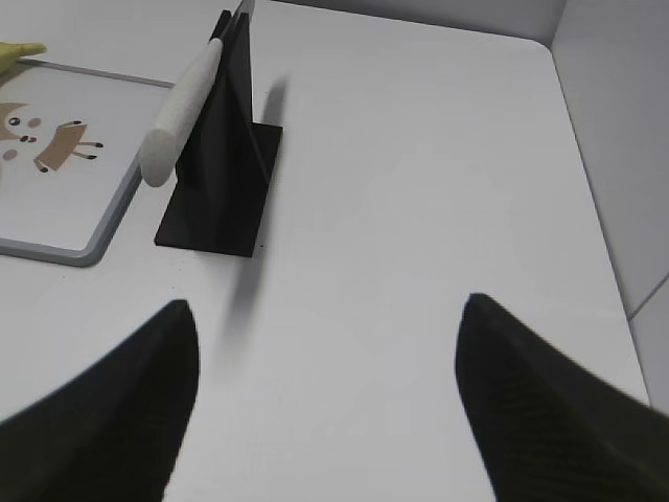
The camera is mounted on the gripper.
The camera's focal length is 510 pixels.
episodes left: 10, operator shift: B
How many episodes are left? 10 episodes
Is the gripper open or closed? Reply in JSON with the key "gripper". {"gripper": "open"}
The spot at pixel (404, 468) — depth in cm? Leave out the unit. 33.0
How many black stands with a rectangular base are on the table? One
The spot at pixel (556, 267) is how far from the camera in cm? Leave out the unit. 44.0
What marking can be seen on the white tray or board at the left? It has a cartoon-like picture with brown shapes on it.
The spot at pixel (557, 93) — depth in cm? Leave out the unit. 59.1
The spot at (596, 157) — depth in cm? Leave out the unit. 50.2
